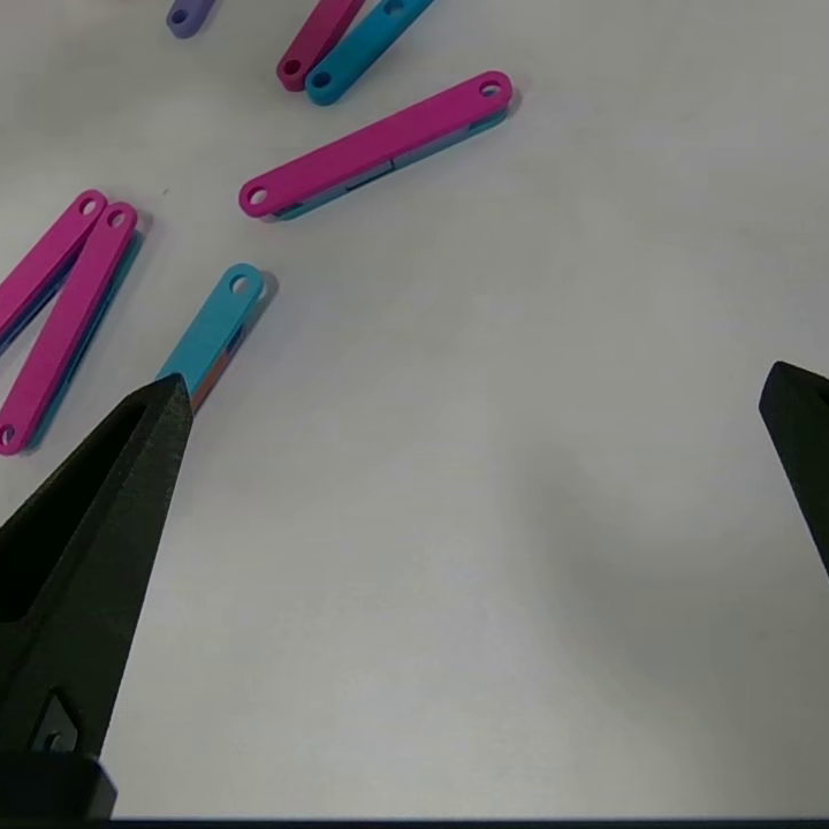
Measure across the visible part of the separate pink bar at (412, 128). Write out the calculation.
Real size ≈ 12.8 cm
Edge pixels: (242, 207), (510, 84)
Size in pixels = √((510 - 242)² + (207 - 84)²) = 295 px
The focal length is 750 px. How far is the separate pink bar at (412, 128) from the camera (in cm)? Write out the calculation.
Distance = focal length × real size / size in pixels = 750 × 12.8 / 295 = 32.5 cm
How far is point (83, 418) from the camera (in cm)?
33.7
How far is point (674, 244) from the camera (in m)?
0.291
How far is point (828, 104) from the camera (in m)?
0.293
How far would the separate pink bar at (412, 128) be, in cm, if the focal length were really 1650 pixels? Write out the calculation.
Distance = focal length × real size / size in pixels = 1650 × 12.8 / 295 = 71.6 cm
